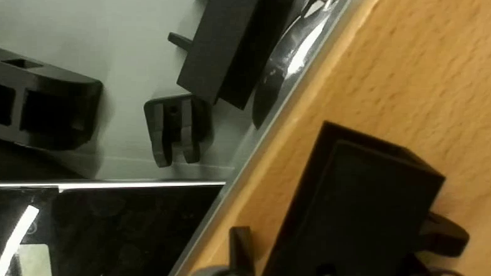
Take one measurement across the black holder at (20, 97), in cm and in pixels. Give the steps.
Physical size ~ 5.6 cm
Edges: (2, 139), (28, 59)
Apparent size = sqrt((28 - 2)**2 + (139 - 59)**2) = 84 px
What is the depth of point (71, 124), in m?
0.30
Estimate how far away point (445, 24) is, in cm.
14.4
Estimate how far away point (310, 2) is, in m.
0.27
